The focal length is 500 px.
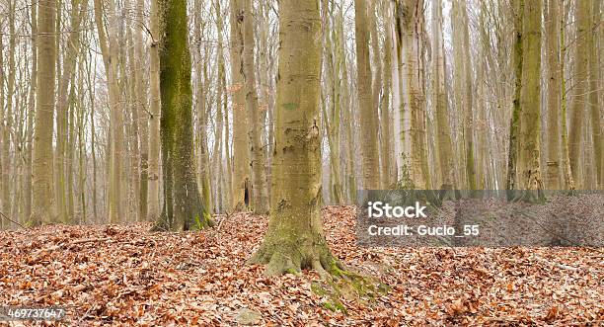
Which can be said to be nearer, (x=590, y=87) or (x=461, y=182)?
(x=590, y=87)

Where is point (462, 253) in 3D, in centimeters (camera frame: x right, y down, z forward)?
(279, 156, 863)

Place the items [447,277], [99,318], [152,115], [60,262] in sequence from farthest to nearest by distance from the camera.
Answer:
1. [152,115]
2. [447,277]
3. [60,262]
4. [99,318]

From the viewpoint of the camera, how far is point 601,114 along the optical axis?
21344 millimetres

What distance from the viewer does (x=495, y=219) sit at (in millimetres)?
10352

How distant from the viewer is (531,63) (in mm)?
11203

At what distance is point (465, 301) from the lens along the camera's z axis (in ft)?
19.9

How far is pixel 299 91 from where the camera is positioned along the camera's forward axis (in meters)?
6.00

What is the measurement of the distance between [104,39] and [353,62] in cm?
1849

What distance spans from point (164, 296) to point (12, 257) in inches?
114

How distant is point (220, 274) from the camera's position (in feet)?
19.5

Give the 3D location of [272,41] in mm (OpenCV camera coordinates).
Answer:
(-1542, -6428, 26250)

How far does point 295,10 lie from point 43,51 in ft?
26.3

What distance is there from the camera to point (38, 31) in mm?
11500

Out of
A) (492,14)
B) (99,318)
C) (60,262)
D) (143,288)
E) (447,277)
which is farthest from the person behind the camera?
(492,14)

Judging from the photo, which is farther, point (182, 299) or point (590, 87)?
point (590, 87)

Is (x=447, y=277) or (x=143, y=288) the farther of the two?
(x=447, y=277)

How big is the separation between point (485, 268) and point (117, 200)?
12825 mm

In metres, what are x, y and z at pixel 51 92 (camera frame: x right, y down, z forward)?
(-5.87, -1.67, 11.62)

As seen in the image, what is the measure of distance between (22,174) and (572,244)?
23121mm

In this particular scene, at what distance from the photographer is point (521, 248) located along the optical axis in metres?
9.23

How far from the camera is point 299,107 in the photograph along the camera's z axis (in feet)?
19.5

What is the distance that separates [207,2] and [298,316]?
74.2ft
